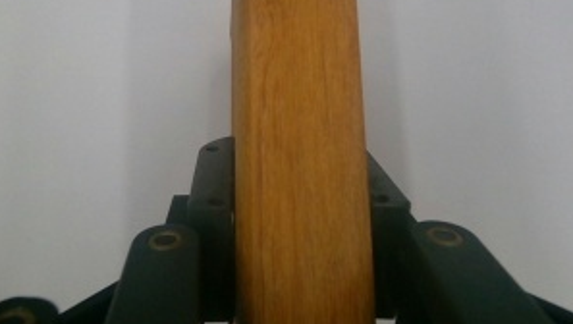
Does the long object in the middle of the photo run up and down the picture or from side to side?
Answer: It runs up and down the picture.
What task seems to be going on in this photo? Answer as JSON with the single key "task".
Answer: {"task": "gripping a piece of wood"}
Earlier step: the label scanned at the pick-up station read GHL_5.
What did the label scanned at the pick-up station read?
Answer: The label read GHL_5.
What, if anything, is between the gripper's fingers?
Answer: A smooth, brown piece of wood is between the fingers.
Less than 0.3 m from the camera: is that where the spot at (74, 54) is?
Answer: yes
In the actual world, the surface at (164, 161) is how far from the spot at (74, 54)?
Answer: The actual distance between the surface at (164, 161) and the spot at (74, 54) is close to 0.071 m.
